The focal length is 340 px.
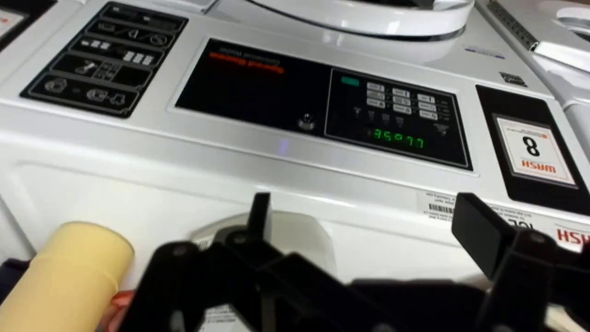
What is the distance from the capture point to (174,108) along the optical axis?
0.357 meters

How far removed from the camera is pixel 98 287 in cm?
37.8

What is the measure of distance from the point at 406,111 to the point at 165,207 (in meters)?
0.308

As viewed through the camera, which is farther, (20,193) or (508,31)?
(508,31)

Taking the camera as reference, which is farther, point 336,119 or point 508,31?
point 508,31

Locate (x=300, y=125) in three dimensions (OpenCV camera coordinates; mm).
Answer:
(3, -47, 376)

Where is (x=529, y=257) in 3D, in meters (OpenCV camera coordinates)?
(0.067, 0.026, 0.098)

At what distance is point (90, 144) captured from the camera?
0.317 meters

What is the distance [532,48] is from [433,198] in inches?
19.62

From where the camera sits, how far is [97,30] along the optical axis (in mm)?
410

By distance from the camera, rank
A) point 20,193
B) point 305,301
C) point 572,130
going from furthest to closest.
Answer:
point 572,130, point 20,193, point 305,301

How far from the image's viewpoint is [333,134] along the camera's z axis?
0.377 metres

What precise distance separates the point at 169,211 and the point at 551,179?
44.1cm

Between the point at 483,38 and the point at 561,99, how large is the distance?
206 mm

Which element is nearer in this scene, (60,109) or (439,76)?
(60,109)

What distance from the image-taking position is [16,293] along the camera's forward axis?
1.131ft

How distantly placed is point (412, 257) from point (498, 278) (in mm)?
312

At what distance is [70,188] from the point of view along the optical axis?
0.358m

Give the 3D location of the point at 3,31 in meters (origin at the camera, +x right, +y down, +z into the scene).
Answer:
(-0.328, -0.152, 0.379)

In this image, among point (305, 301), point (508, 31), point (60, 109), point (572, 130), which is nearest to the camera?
point (305, 301)

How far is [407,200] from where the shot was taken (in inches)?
13.53

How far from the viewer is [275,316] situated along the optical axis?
0.100 meters

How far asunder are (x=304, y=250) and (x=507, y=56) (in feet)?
1.782
